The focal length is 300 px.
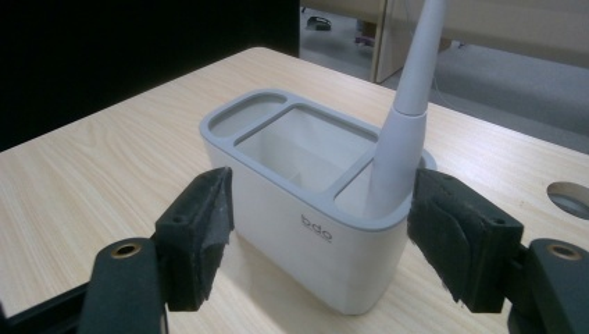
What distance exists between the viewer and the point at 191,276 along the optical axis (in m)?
0.068

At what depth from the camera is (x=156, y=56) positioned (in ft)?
2.877

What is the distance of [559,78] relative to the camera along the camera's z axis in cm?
177.5

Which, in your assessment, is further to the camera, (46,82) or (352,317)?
(46,82)

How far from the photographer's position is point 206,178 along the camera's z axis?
0.293ft

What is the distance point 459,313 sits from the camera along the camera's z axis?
0.219 metres

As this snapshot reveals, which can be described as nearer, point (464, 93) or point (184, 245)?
point (184, 245)

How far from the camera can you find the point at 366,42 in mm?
2126

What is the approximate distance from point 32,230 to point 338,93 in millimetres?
400

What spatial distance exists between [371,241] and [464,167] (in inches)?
9.51

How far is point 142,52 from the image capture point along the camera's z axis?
83.7 cm

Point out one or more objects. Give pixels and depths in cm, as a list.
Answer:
- grey toothbrush [403,131]: 14.5 cm

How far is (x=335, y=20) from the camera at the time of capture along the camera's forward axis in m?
2.525

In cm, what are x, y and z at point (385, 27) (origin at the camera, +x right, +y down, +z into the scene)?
(46.8, -71.3, 153.7)

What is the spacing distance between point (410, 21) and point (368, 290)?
1.603 metres

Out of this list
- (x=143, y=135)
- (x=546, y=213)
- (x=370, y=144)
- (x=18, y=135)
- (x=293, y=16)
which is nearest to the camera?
(x=370, y=144)

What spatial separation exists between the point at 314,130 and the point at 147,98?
1.140 ft

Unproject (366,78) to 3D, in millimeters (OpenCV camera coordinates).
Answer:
(424, -517, 1773)
